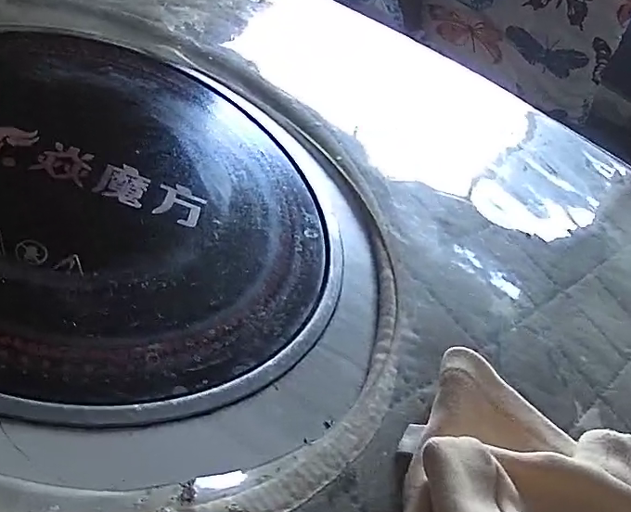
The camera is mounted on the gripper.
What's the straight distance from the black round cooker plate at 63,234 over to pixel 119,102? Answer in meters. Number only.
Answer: 0.101
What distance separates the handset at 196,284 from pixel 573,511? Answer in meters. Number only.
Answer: Not visible.
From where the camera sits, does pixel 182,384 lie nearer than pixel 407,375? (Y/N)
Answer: Y.
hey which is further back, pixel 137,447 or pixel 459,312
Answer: pixel 459,312
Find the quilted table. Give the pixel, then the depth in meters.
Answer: 601,308, 0.396 m
